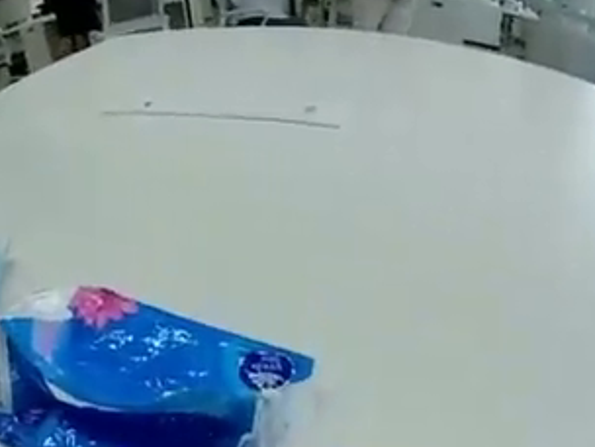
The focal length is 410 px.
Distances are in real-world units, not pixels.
the spot at pixel [118, 165] / the spot at pixel [100, 22] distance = 264.9 centimetres
distance from camera to the spot at pixel [349, 114] = 43.3 centimetres
the spot at pixel [253, 408] camera depth = 12.1 centimetres
depth to the spot at pixel [149, 198] = 29.8 centimetres
farther-by the spot at pixel [554, 85] vs the spot at pixel [118, 165] = 31.6 centimetres
depth order the spot at pixel [100, 22] vs the spot at pixel [0, 420] - farther = The spot at pixel [100, 22]
